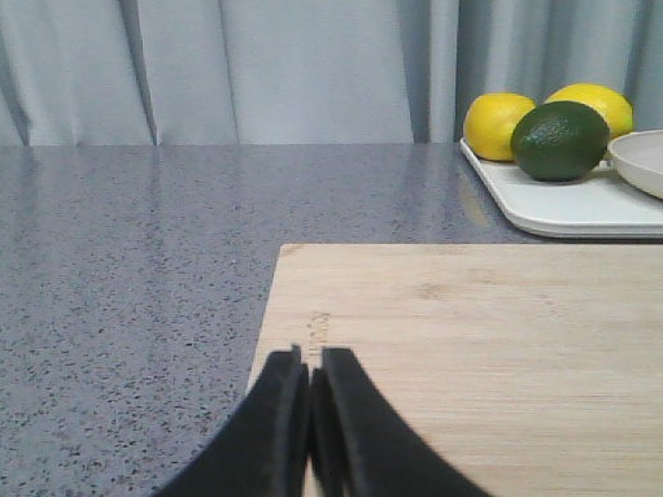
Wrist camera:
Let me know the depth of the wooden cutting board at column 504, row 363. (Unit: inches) Maybe 10.4 in.
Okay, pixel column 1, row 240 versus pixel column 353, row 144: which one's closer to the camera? Should be pixel column 1, row 240.
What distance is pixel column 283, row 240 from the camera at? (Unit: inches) Estimated at 17.1 in.
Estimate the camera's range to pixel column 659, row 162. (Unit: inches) Roughly 22.3 in.
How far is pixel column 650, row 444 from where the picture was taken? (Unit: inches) I'd say 8.7 in.
